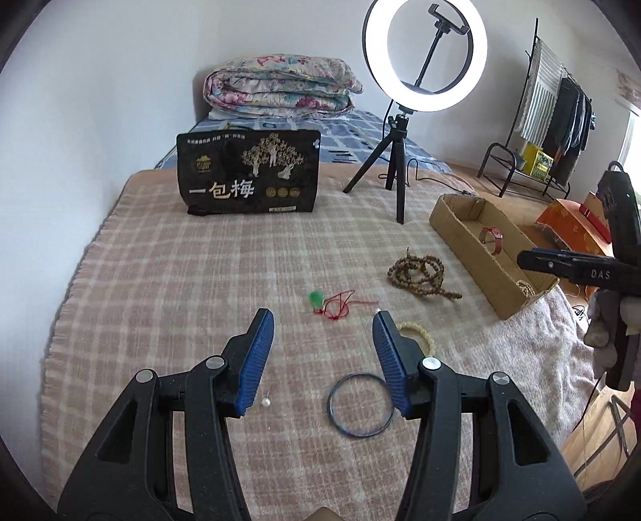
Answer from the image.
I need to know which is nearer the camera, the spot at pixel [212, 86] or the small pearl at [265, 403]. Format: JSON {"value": "small pearl at [265, 403]"}
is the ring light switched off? no, it's lit up
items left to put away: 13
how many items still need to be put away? 13 items
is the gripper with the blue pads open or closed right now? it's open
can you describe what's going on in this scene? a gripper with blue pads reaches over a bed covered in a brownish plaid cloth, with some jewelry-like bits, a black bag and an open cardboard box on it. a lit ring light on a tripod stands behind them near a folded floral quilt. clothes hang on a black rack in the background.
